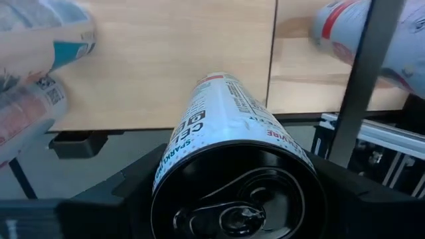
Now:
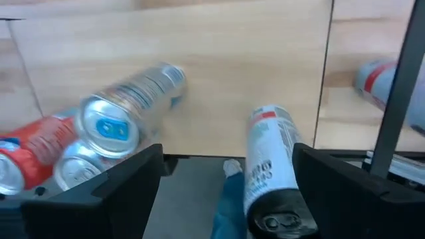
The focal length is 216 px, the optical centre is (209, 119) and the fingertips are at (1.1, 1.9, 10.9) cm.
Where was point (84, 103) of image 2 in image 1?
out of view
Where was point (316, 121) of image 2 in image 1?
[268, 79]
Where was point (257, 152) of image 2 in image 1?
[189, 109]
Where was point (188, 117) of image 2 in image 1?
[105, 76]
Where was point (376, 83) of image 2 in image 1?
[335, 25]
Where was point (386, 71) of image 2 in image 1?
[348, 9]
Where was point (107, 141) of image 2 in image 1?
out of view
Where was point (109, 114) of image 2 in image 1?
out of view
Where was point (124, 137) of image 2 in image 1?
out of view
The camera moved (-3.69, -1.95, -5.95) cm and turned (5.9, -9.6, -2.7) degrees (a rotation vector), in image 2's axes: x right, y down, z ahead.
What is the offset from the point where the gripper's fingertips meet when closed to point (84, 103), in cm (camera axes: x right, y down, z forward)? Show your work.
In image 1: out of view, so can't triangulate
Depth by eye ~ 16.9 cm
Right of the camera = (x - centre x) * depth / focal length = (84 - 209) * 16.9 / 216 = -9.8 cm
Down from the camera = (y - centre y) * depth / focal length = (103 - 119) * 16.9 / 216 = -1.3 cm
From the fingertips = (right, down, depth) - fingertips = (-9.8, -1.3, 16.9) - (1.1, 1.9, 10.9) = (-10.9, -3.2, 6.0) cm
Is that point where the fingertips would close? no
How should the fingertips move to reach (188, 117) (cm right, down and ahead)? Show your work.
In image 1: (105, 76)
Lens distortion: small
With the camera's turn undone = (105, 76) rotated by (-5.9, 9.6, 2.7) degrees = (149, 97)
Disparity in x = 149 - 188 = -39 px
Pixels from centre = 149 - 209 = -60 px
Depth = (focal length * move right - pixels from centre * move ahead) / disparity = (216 * (-3.69) - (-60) * (-5.95)) / (-39) = (-797.04 - 357) / (-39) = -1154.04 / (-39) = 29.6 cm
Right of the camera = (x - centre x) * depth / focal length = (188 - 209) * 29.6 / 216 = -2.9 cm
Down from the camera = (y - centre y) * depth / focal length = (117 - 119) * 29.6 / 216 = -0.3 cm
From the fingertips = (right, down, depth) - fingertips = (-2.9, -0.3, 29.6) - (1.1, 1.9, 10.9) = (-4.0, -2.2, 18.7) cm
Is that point where the fingertips would close? no
